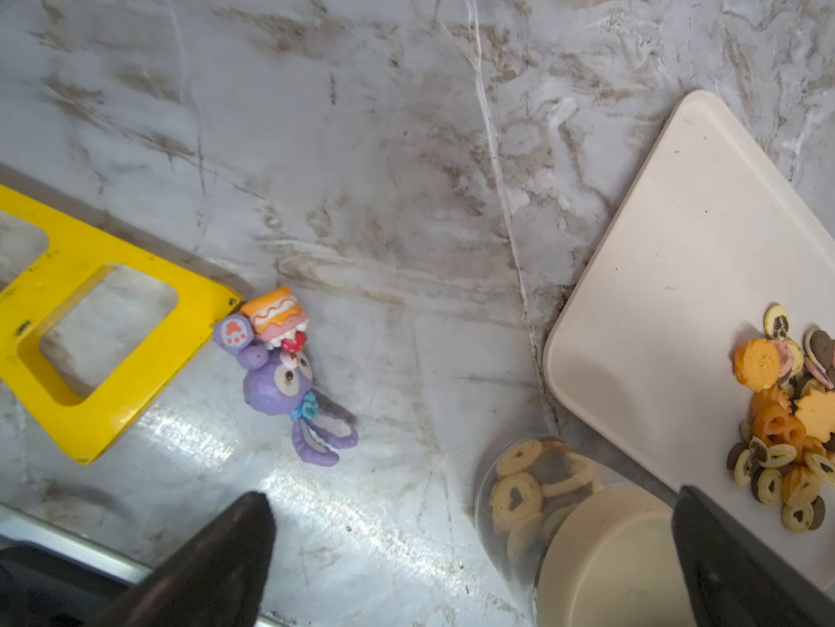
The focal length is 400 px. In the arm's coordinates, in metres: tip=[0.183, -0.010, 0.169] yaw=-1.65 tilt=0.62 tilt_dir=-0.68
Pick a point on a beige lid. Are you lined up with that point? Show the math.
Beige lid: at (611, 570)
Spot straight below the gripper: (376, 378)
Gap right in the image ≈ 0.080 m
Gap up in the image ≈ -0.059 m
Image right, in the arm's axes = (cos(yaw), sin(yaw)) = (cos(-1.65), sin(-1.65)) = (-0.079, -0.997)
Image up, in the arm's axes = (-sin(yaw), cos(yaw)) = (0.997, -0.079)
Move = gap right * image right + gap up * image up = 0.080 * (-0.079, -0.997) + (-0.059) * (0.997, -0.079) = (-0.065, -0.075) m
New position = tip + move = (0.183, -0.010) + (-0.065, -0.075) = (0.118, -0.085) m
Length of the move = sqrt((-0.065)^2 + (-0.075)^2) = 0.099 m
Lined up (within 0.02 m)? 0.099 >= 0.02, so no
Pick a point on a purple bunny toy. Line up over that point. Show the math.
Purple bunny toy: at (258, 334)
Spot straight below the gripper: (376, 378)
Gap right in the image ≈ -0.060 m
Gap up in the image ≈ 0.029 m
Image right, in the arm's axes = (cos(yaw), sin(yaw)) = (cos(-1.65), sin(-1.65)) = (-0.079, -0.997)
Image up, in the arm's axes = (-sin(yaw), cos(yaw)) = (0.997, -0.079)
Move = gap right * image right + gap up * image up = -0.060 * (-0.079, -0.997) + 0.029 * (0.997, -0.079) = (0.034, 0.058) m
New position = tip + move = (0.183, -0.010) + (0.034, 0.058) = (0.217, 0.048) m
Length of the move = sqrt(0.034^2 + 0.058^2) = 0.067 m
Lined up before moving (within 0.02 m)? 0.067 >= 0.02, so no
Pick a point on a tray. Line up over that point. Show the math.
Tray: at (716, 244)
Spot straight below the gripper: (376, 378)
Gap right in the image ≈ 0.277 m
Gap up in the image ≈ 0.085 m
Image right, in the arm's axes = (cos(yaw), sin(yaw)) = (cos(-1.65), sin(-1.65)) = (-0.079, -0.997)
Image up, in the arm's axes = (-sin(yaw), cos(yaw)) = (0.997, -0.079)
Move = gap right * image right + gap up * image up = 0.277 * (-0.079, -0.997) + 0.085 * (0.997, -0.079) = (0.063, -0.283) m
New position = tip + move = (0.183, -0.010) + (0.063, -0.283) = (0.246, -0.293) m
Length of the move = sqrt(0.063^2 + (-0.283)^2) = 0.290 m
Lined up before moving (within 0.02 m)? 0.290 >= 0.02, so no
